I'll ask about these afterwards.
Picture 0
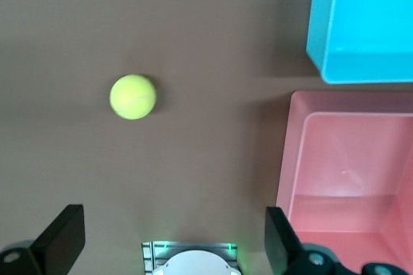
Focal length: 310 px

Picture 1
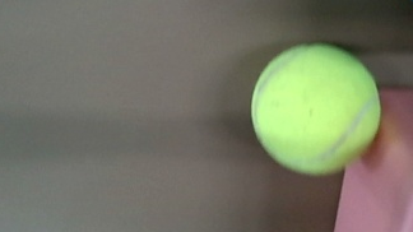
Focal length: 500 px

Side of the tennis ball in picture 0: left.
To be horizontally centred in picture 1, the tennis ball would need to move left.
